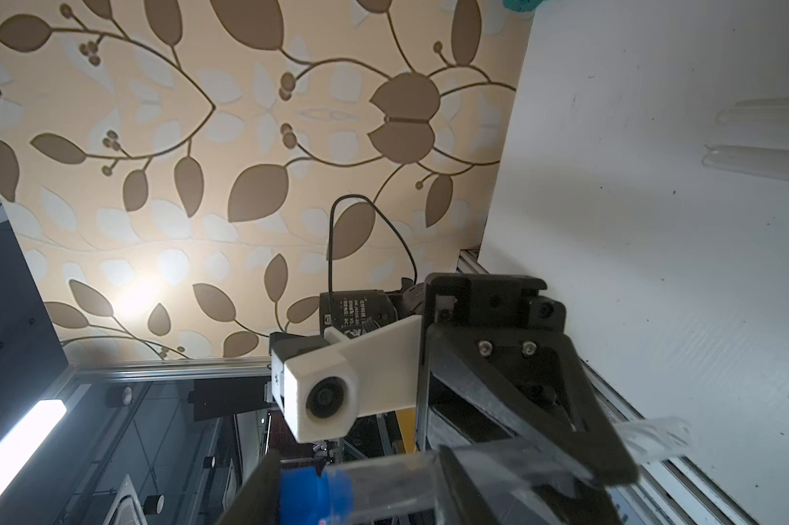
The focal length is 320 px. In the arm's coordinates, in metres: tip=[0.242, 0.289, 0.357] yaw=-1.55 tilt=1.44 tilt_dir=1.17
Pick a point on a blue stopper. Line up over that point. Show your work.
Blue stopper: at (310, 501)
Spot straight below the gripper: (375, 467)
Offset right in the picture ≈ 0.002 m
Offset up in the picture ≈ -0.007 m
Picture right, in the arm's axes = (cos(yaw), sin(yaw)) = (cos(-1.55), sin(-1.55)) = (0.021, -1.000)
Picture up, in the arm's axes = (-sin(yaw), cos(yaw)) = (1.000, 0.021)
Move = offset right * picture right + offset up * picture up = 0.002 * (0.021, -1.000) + (-0.007) * (1.000, 0.021) = (-0.007, -0.002) m
Target = tip + move = (0.242, 0.289) + (-0.007, -0.002) = (0.235, 0.287) m
Distance to move = sqrt((-0.007)^2 + (-0.002)^2) = 0.007 m
Lined up to begin with (within 0.02 m)? 0.007 < 0.02, so yes
